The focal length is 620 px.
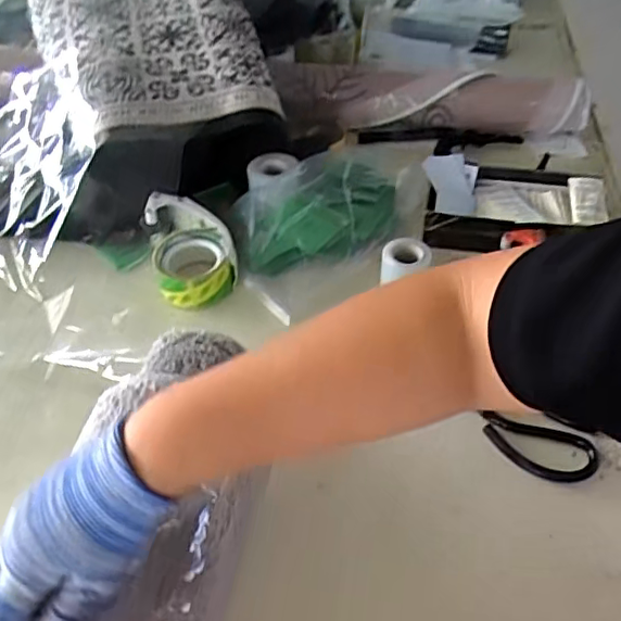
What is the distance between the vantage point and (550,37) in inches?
38.46

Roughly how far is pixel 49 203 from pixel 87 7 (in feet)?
0.805

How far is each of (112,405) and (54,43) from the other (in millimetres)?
573

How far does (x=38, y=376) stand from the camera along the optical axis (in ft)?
2.078

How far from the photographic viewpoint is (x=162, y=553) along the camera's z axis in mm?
388

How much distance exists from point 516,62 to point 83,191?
2.287 feet

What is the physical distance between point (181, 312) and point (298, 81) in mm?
354

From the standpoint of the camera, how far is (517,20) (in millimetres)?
860

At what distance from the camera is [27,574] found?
0.321 m

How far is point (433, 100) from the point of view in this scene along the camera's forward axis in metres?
0.834

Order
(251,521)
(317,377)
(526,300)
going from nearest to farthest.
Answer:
(526,300) < (317,377) < (251,521)

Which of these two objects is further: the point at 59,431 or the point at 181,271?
the point at 181,271

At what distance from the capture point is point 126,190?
71.4 centimetres

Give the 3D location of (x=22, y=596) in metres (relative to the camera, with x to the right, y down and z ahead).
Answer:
(-0.152, 0.151, 0.326)

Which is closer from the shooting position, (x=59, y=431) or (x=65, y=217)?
(x=59, y=431)

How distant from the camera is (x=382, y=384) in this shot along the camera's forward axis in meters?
0.354

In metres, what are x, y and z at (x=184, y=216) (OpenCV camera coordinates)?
(-0.150, -0.111, 0.733)

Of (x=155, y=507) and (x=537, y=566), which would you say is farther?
(x=537, y=566)

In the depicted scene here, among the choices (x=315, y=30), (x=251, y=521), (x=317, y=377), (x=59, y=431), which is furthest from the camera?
(x=315, y=30)

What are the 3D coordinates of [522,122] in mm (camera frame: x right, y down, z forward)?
(281, -250, 820)

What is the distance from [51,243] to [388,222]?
400 mm

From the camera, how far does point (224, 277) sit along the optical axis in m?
0.677

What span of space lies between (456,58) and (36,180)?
2.080 feet
